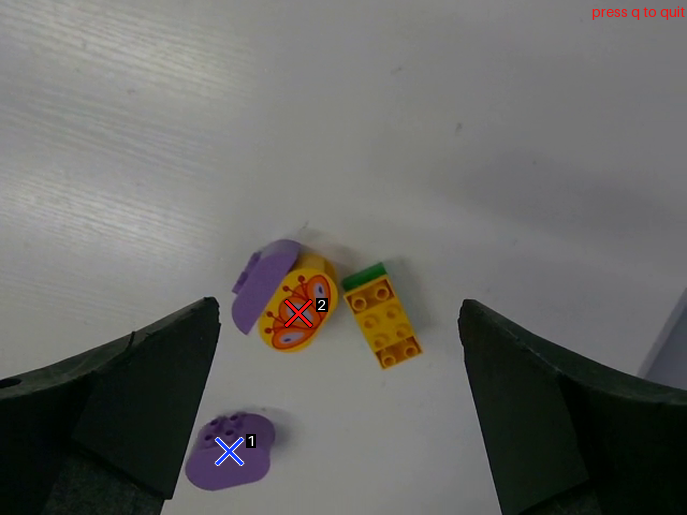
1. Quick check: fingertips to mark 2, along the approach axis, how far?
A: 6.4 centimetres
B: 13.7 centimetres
A: 6.4 centimetres
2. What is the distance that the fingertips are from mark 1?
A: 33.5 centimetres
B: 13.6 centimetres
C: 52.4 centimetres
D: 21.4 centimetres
D: 21.4 centimetres
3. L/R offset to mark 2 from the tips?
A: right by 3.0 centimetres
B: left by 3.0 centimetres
B: left by 3.0 centimetres
